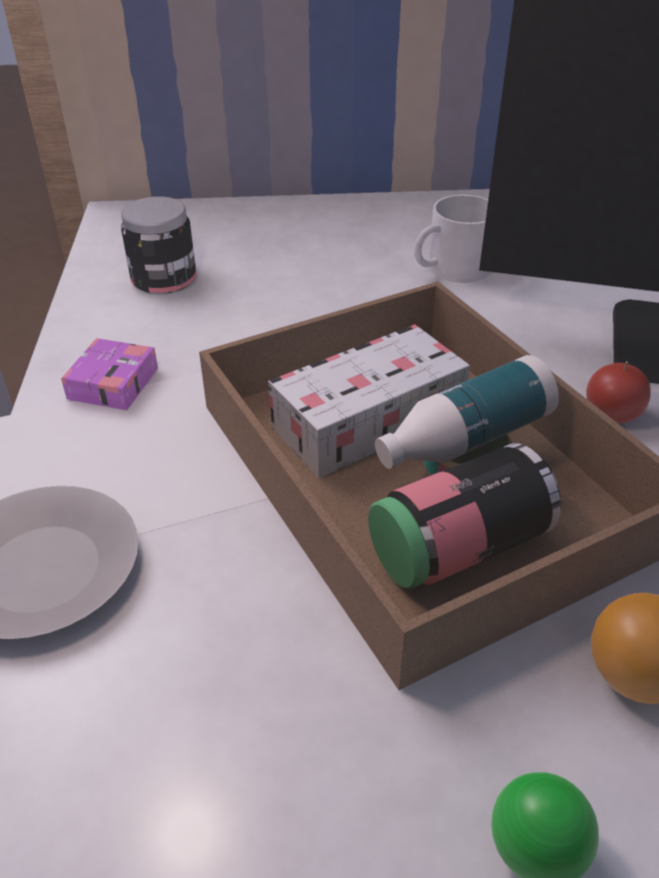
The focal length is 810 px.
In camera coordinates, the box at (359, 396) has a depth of 0.803 meters.
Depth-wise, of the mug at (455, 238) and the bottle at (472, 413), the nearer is the bottle.
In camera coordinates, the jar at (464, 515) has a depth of 0.664 meters.
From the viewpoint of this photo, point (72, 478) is 0.814 meters away.
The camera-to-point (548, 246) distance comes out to 0.938 meters.
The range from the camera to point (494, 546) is 0.683 meters.
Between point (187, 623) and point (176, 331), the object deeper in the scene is point (176, 331).
